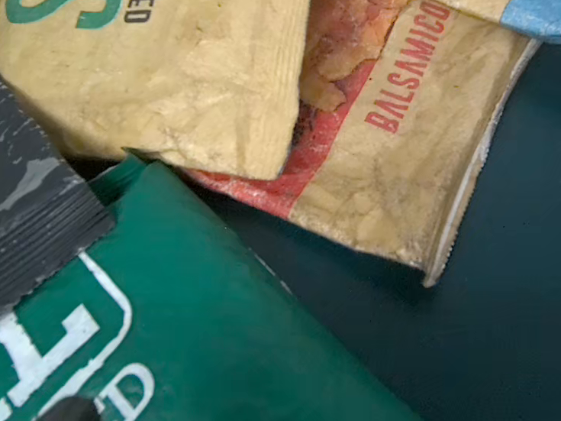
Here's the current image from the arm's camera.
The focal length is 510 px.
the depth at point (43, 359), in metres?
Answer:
0.152 metres
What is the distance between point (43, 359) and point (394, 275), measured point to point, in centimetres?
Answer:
10.6 centimetres
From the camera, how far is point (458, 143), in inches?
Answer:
7.2 inches
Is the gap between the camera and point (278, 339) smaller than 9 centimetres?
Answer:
no
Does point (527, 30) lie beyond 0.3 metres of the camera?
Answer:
no
